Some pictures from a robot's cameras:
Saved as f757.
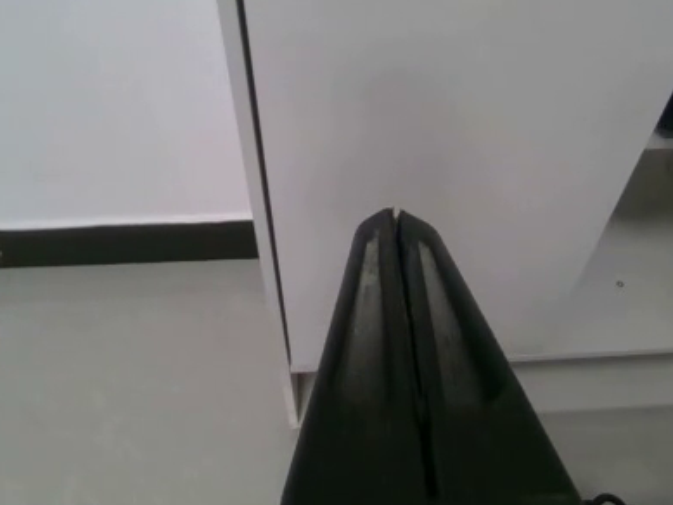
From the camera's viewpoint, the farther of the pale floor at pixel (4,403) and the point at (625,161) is the pale floor at pixel (4,403).
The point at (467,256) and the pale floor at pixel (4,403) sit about 0.493 m from each other.
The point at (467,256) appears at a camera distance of 0.337 m.
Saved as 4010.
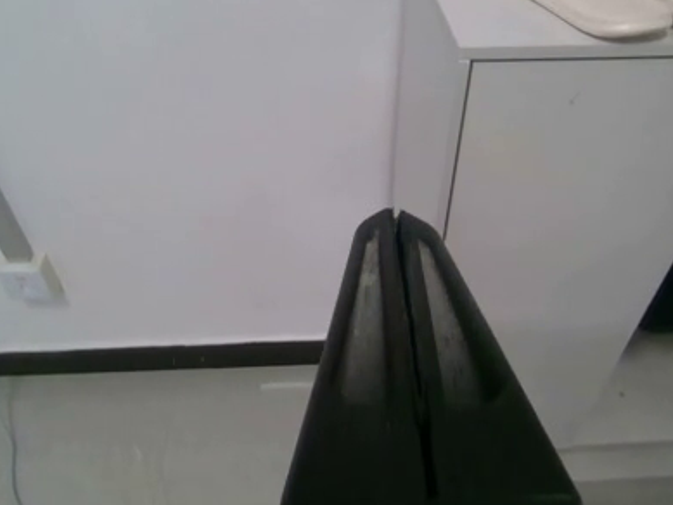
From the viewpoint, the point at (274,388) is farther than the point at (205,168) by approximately 0.232 m.
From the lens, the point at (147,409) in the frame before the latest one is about 0.557 m away.
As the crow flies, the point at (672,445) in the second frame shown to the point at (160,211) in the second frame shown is 0.812 m.
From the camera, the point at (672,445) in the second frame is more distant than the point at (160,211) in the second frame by 0.110 m.
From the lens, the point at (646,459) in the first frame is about 0.519 m away.
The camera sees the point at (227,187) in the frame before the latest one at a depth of 0.595 m.
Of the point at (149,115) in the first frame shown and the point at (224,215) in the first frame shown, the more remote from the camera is the point at (224,215) in the first frame shown.
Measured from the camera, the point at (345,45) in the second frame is 0.581 m away.
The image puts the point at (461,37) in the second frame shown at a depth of 0.335 m.
